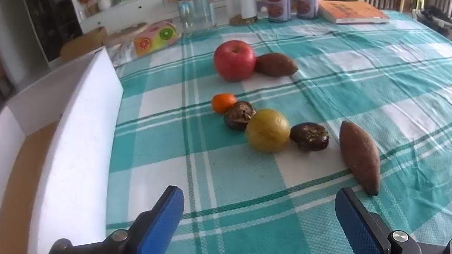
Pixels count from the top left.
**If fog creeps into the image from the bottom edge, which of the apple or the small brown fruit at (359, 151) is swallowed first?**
the small brown fruit

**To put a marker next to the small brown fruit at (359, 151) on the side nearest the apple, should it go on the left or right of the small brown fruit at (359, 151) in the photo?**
left

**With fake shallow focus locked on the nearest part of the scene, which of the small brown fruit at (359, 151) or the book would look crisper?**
the small brown fruit

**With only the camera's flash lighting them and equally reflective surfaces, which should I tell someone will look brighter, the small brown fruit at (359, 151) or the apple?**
the small brown fruit

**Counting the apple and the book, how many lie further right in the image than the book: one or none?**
none

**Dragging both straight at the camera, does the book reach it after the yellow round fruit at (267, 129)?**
yes

